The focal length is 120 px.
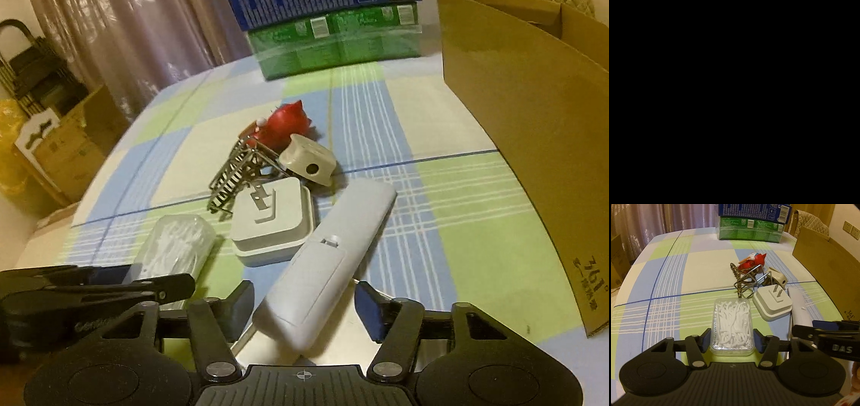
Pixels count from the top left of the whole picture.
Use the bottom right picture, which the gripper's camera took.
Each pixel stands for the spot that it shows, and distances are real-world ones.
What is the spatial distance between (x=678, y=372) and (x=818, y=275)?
398mm

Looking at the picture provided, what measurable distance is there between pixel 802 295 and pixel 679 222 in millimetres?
1386

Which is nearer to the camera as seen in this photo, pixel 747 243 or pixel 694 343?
pixel 694 343

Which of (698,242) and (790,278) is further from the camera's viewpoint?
(698,242)

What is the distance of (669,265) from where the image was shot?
276 millimetres

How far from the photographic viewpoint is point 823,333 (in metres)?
0.100

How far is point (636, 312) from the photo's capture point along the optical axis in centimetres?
17.8

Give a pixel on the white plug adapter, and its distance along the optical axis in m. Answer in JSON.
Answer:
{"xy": [772, 303], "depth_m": 0.188}

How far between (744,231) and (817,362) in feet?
1.449

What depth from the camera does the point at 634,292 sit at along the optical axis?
208 millimetres

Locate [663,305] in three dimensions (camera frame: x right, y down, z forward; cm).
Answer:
(-13.7, 0.5, 19.8)

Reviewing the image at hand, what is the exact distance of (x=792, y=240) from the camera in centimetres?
50.8

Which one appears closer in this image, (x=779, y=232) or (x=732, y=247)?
(x=732, y=247)

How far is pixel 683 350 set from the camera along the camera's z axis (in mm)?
90

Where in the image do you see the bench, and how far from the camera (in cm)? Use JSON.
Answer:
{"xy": [665, 281], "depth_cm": 23.7}

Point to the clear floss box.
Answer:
(732, 323)

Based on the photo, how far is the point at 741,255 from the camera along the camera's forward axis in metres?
0.330

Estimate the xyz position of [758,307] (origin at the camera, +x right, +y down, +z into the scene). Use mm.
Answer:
(46, 9, 202)

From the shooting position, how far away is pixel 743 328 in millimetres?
147

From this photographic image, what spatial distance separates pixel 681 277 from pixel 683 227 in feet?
4.008
